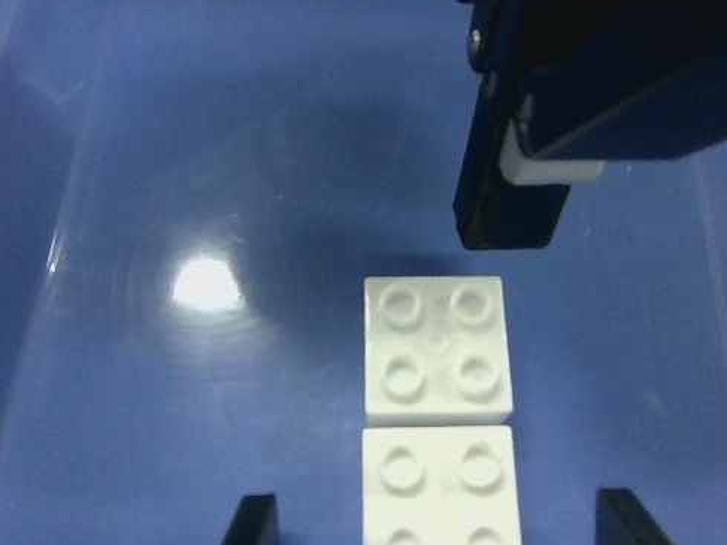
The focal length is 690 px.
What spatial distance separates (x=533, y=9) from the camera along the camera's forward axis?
10.8cm

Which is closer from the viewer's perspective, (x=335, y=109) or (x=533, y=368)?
(x=533, y=368)

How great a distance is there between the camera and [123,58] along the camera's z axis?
0.210 m

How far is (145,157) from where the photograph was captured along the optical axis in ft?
0.645

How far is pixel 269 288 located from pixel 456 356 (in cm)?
5.4

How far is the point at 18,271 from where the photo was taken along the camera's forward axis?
0.177 m

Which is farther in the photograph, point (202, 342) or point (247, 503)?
point (202, 342)

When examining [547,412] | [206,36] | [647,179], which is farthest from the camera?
[206,36]

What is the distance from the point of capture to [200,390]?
6.72 inches

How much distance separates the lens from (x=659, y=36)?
7.2 cm

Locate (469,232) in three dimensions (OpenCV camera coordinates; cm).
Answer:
(2.4, -0.9, 15.5)

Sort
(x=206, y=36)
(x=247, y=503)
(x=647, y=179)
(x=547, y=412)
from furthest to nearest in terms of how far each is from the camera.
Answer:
(x=206, y=36) > (x=647, y=179) > (x=547, y=412) > (x=247, y=503)

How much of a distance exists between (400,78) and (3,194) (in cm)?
11.2

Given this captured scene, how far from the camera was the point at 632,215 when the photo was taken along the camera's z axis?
7.37 inches

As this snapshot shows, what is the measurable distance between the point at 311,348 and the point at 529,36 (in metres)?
0.094

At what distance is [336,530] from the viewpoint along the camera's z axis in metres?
0.158

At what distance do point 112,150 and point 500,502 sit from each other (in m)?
0.140

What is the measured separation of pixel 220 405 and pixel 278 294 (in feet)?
0.103

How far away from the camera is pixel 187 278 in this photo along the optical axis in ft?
0.598

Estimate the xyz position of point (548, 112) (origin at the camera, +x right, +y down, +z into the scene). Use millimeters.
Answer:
(27, -23, 100)

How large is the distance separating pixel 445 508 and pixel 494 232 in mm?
60

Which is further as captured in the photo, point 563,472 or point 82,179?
point 82,179

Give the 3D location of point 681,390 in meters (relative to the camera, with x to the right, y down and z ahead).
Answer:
(0.078, 0.029, 0.169)
